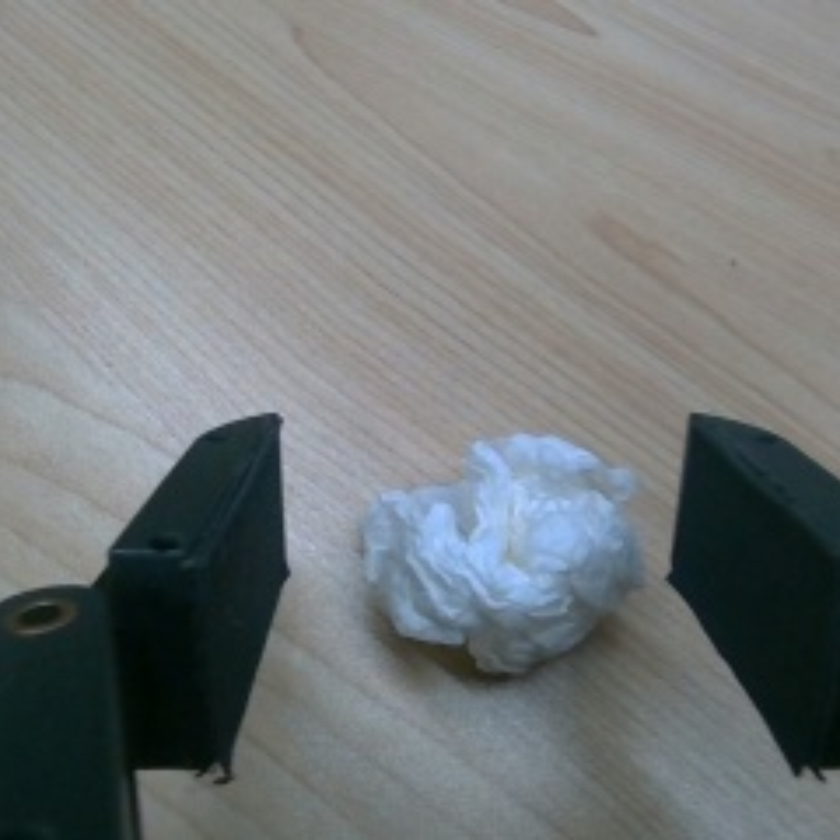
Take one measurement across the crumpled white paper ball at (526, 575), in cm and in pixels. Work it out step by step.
Real span: about 2.9 cm
Edge pixels: (463, 462), (567, 649)
Apparent span = sqrt((567 - 463)^2 + (649 - 462)^2) = 214 px
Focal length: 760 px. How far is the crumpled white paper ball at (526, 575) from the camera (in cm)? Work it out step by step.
Distance from the camera = focal length * real span / apparent span = 760 * 2.9 / 214 = 10.3 cm
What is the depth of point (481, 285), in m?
0.151
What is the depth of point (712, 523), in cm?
8.8
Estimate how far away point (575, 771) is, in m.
0.111
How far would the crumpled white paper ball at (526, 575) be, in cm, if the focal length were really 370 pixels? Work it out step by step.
Distance from the camera = focal length * real span / apparent span = 370 * 2.9 / 214 = 5.0 cm
